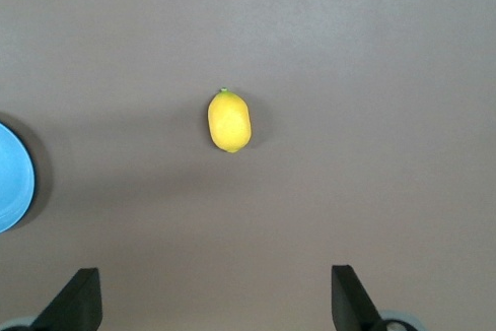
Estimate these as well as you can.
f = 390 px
**Question:** In the image, to point at the lemon, up or down for the end effector?
**Answer:** up

**Question:** how far forward must the claw go to be level with the lemon
**Answer:** 38.1 cm

